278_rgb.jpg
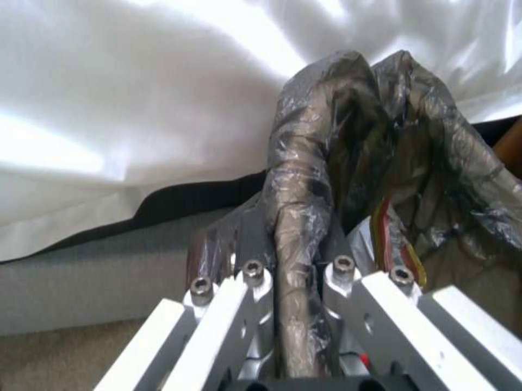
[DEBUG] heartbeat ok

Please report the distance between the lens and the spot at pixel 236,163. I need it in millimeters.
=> 273 millimeters.
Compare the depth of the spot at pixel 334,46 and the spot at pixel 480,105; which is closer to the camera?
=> The spot at pixel 334,46.
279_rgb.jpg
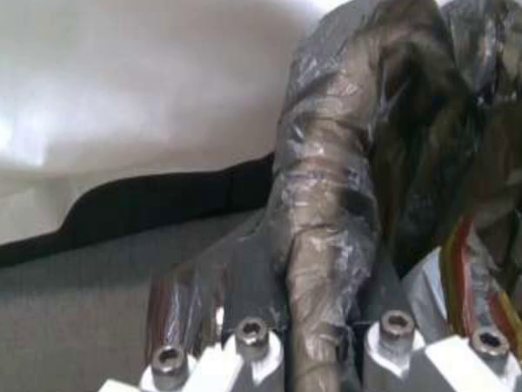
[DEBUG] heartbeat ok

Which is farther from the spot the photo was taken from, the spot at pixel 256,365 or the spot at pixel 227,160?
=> The spot at pixel 227,160.
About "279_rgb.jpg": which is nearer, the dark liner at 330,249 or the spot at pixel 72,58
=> The dark liner at 330,249.
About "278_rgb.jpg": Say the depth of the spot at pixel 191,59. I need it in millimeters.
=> 196 millimeters.
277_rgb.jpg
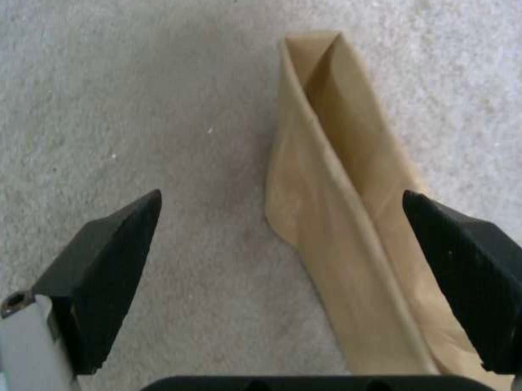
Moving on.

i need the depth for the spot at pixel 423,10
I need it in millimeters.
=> 309 millimeters.
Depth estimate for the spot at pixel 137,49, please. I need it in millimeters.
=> 194 millimeters.
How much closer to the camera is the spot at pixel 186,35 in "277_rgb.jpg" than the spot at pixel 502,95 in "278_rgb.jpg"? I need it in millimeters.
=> 168 millimeters.
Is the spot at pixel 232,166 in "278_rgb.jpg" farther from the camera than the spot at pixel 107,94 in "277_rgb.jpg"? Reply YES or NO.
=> YES.
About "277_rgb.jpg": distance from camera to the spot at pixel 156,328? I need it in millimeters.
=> 170 millimeters.
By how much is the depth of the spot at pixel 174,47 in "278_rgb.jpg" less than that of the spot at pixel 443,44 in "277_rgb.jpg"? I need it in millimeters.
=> 121 millimeters.
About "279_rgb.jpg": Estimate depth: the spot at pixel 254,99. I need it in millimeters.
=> 263 millimeters.
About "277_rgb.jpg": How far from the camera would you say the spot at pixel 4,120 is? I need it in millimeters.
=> 164 millimeters.
